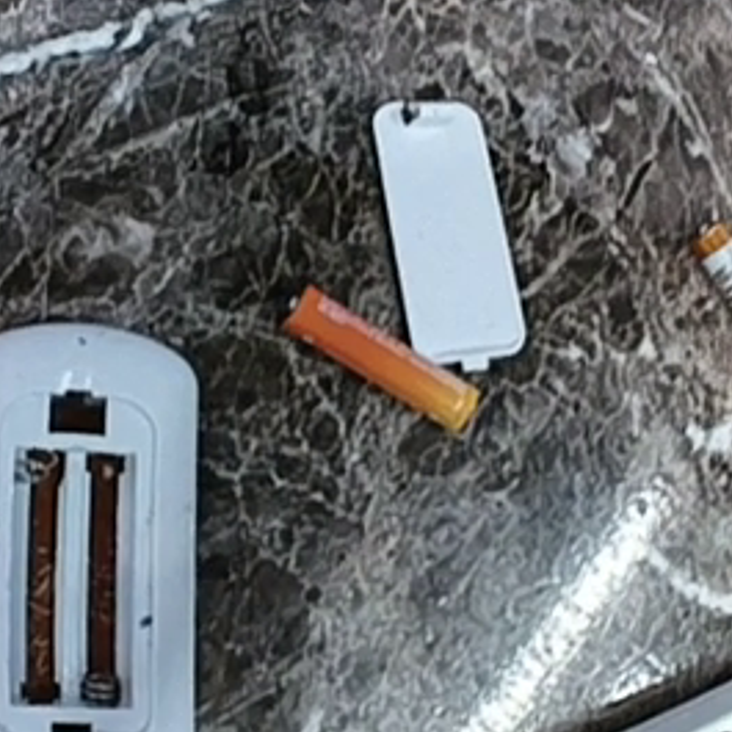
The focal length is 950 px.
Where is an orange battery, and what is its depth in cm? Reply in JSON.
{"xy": [321, 321], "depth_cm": 19.0}
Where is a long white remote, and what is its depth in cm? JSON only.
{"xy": [75, 418], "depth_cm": 16.1}
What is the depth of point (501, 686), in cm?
19.0
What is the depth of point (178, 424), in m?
0.17
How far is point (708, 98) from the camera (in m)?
0.25
